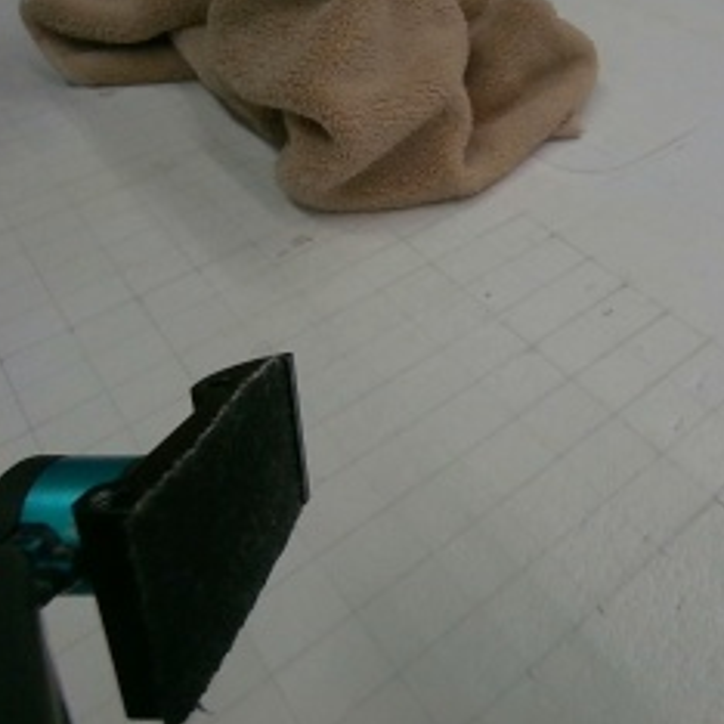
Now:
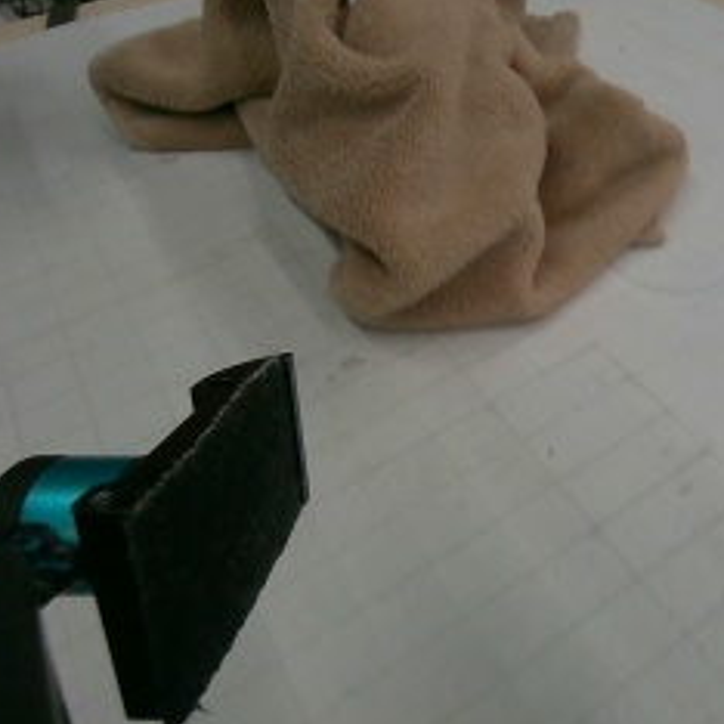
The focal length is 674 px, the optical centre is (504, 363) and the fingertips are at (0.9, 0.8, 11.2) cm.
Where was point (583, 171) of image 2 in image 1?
[504, 68]
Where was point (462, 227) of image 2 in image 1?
[397, 100]
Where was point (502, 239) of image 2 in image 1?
[434, 121]
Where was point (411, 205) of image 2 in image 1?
[349, 78]
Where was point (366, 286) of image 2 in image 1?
[311, 159]
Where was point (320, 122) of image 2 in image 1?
[259, 18]
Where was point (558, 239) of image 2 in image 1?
[484, 129]
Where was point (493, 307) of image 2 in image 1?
[429, 183]
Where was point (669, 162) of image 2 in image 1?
[581, 66]
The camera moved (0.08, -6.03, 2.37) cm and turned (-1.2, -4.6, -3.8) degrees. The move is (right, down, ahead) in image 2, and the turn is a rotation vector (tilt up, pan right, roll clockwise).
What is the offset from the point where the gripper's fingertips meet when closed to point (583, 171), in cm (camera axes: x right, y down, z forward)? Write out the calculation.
Same point in image 1: (504, 68)
Lens distortion: small
With the camera's turn undone = (504, 68) rotated by (1.2, 4.6, 3.8) degrees = (579, 52)
Parallax in y = 52 - 171 = -119 px
Pixels from centre = 52 - 363 = -311 px
Depth = (focal length * move down - pixels from centre * move ahead) / parallax = (674 * (-6.03) - (-311) * 2.37) / (-119) = (-4064.22 - (-737.07)) / (-119) = -3327.15 / (-119) = 28.0 cm
Right of the camera = (x - centre x) * depth / focal length = (583 - 504) * 28.0 / 674 = 3.3 cm
Down from the camera = (y - centre y) * depth / focal length = (171 - 363) * 28.0 / 674 = -8.0 cm
Offset = (right, down, depth) - fingertips = (3.3, -8.0, 28.0) - (0.9, 0.8, 11.2) = (2.4, -8.8, 16.8) cm
Would closing now pinch that exact spot? no
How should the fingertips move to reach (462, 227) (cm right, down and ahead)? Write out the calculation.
Same point in image 1: (397, 100)
Lens distortion: small
With the camera's turn undone = (397, 100) rotated by (1.2, 4.6, 3.8) degrees = (469, 81)
Parallax in y = 81 - 227 = -146 px
Pixels from centre = 81 - 363 = -282 px
Depth = (focal length * move down - pixels from centre * move ahead) / parallax = (674 * (-6.03) - (-282) * 2.37) / (-146) = (-4064.22 - (-668.34)) / (-146) = -3395.88 / (-146) = 23.3 cm
Right of the camera = (x - centre x) * depth / focal length = (462 - 504) * 23.3 / 674 = -1.5 cm
Down from the camera = (y - centre y) * depth / focal length = (227 - 363) * 23.3 / 674 = -4.7 cm
Offset = (right, down, depth) - fingertips = (-1.5, -4.7, 23.3) - (0.9, 0.8, 11.2) = (-2.4, -5.5, 12.1) cm
Would closing now pinch that exact spot? no
